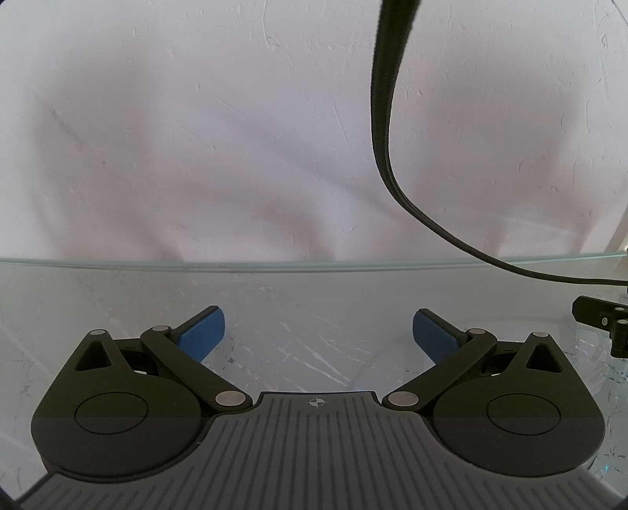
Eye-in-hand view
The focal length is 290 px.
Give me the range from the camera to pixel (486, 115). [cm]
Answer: Pixel (486, 115) sits 27.2 centimetres from the camera.
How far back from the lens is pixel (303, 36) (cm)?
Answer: From the viewpoint of this photo, pixel (303, 36) is 20.3 centimetres away.
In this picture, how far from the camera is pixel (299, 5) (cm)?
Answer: Relative to the camera, pixel (299, 5) sits at a depth of 18.4 centimetres.
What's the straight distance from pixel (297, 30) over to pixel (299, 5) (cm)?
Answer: The segment joining pixel (297, 30) and pixel (299, 5) has a length of 2.6 centimetres.
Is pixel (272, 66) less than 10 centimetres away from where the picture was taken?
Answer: No.
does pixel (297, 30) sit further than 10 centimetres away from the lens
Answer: Yes.
